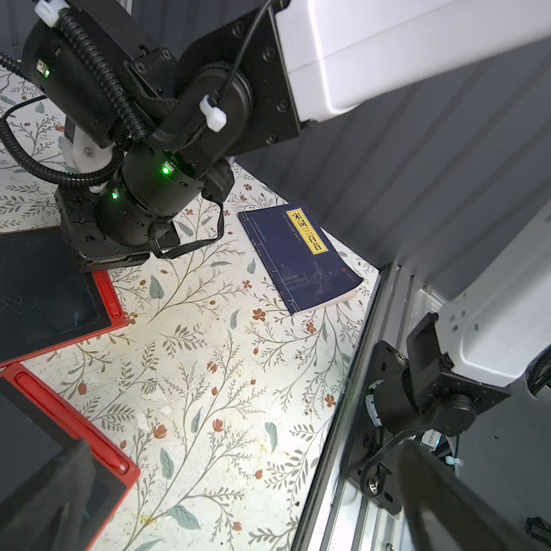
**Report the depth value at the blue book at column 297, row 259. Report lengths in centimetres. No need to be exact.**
48

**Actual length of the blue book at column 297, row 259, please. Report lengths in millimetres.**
185

